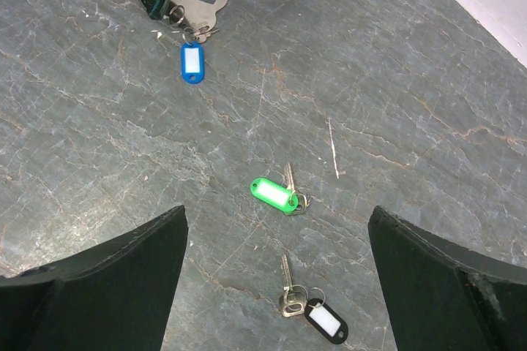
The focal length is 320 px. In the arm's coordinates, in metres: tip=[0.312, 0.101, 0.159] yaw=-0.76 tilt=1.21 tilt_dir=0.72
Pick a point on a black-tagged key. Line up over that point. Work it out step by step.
Black-tagged key: at (326, 321)
Spot straight below the gripper: (242, 244)
Offset right in the image ≈ 0.077 m
Offset up in the image ≈ -0.066 m
Image right, in the arm's axes = (cos(yaw), sin(yaw)) = (cos(-0.76), sin(-0.76)) = (0.725, -0.689)
Image up, in the arm's axes = (-sin(yaw), cos(yaw)) = (0.689, 0.725)
Move = offset right × image right + offset up × image up = 0.077 × (0.725, -0.689) + (-0.066) × (0.689, 0.725) = (0.010, -0.101) m
Goal = tip + move = (0.312, 0.101) + (0.010, -0.101) = (0.322, 0.000) m
Distance to move = √(0.010² + (-0.101)²) = 0.101 m
Lined up already (within 0.02 m)? 0.101 ≥ 0.02, so no
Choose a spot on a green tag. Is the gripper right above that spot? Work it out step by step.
Green tag: at (270, 193)
Spot straight below the gripper: (242, 244)
Offset right in the image ≈ 0.025 m
Offset up in the image ≈ 0.048 m
Image right, in the arm's axes = (cos(yaw), sin(yaw)) = (cos(-0.76), sin(-0.76)) = (0.725, -0.689)
Image up, in the arm's axes = (-sin(yaw), cos(yaw)) = (0.689, 0.725)
Move = offset right × image right + offset up × image up = 0.025 × (0.725, -0.689) + 0.048 × (0.689, 0.725) = (0.051, 0.018) m
Goal = tip + move = (0.312, 0.101) + (0.051, 0.018) = (0.363, 0.119) m
Distance to move = √(0.051² + 0.018²) = 0.054 m
Lined up (within 0.02 m)? 0.054 ≥ 0.02, so no
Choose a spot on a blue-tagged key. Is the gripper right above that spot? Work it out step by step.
Blue-tagged key: at (192, 61)
Spot straight below the gripper: (242, 244)
Offset right in the image ≈ -0.058 m
Offset up in the image ≈ 0.184 m
Image right, in the arm's axes = (cos(yaw), sin(yaw)) = (cos(-0.76), sin(-0.76)) = (0.725, -0.689)
Image up, in the arm's axes = (-sin(yaw), cos(yaw)) = (0.689, 0.725)
Move = offset right × image right + offset up × image up = -0.058 × (0.725, -0.689) + 0.184 × (0.689, 0.725) = (0.085, 0.173) m
Goal = tip + move = (0.312, 0.101) + (0.085, 0.173) = (0.397, 0.274) m
Distance to move = √(0.085² + 0.173²) = 0.193 m
Lined up (within 0.02 m)? 0.193 ≥ 0.02, so no
